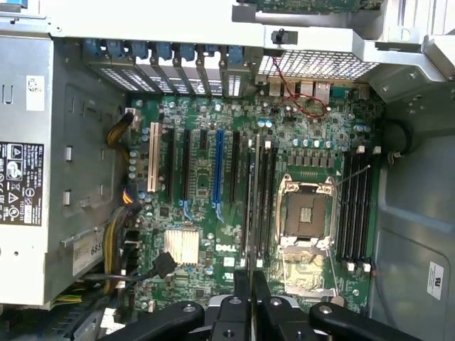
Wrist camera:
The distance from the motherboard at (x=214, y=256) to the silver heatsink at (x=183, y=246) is 0.044 metres.
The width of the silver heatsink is 0.043 metres.
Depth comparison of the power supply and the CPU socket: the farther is the CPU socket.
